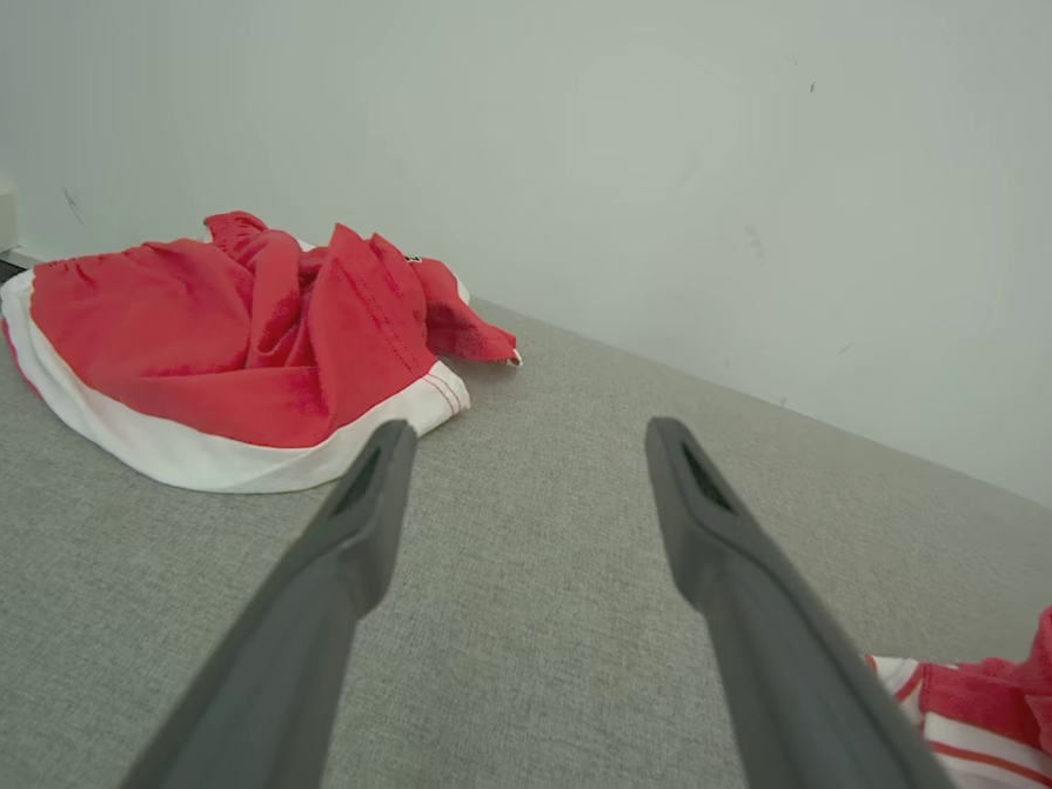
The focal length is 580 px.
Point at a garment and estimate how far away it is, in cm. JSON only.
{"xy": [226, 352], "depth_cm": 24.9}
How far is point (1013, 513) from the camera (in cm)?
41.9
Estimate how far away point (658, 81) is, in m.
0.60
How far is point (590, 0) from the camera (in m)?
0.58
